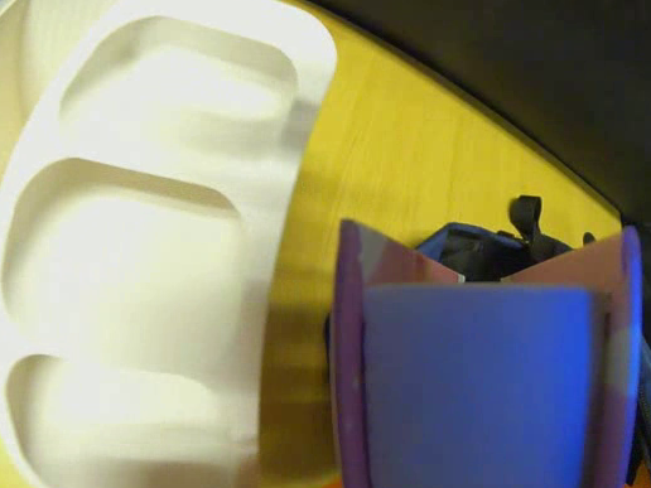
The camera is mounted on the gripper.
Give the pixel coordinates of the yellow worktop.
(395, 159)
